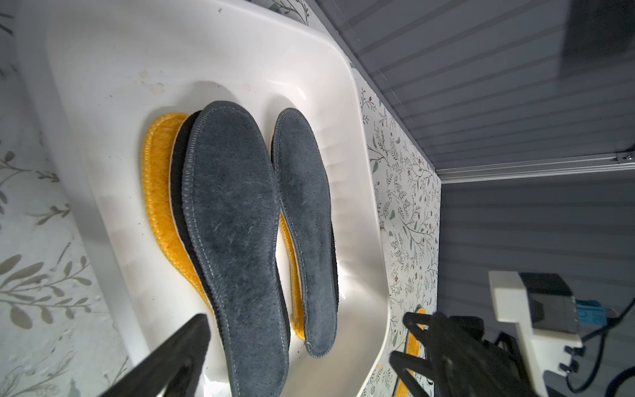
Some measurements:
| the point at (197, 374) range from camera | 87mm |
| the point at (199, 172) minus the point at (73, 174) depth | 77mm |
| est. distance the point at (238, 220) to the point at (494, 239) | 803mm |
| the point at (554, 50) depth (from camera) | 354mm |
| sensor-to-point at (494, 239) distance | 691mm |
| sensor-to-point at (579, 87) distance | 405mm |
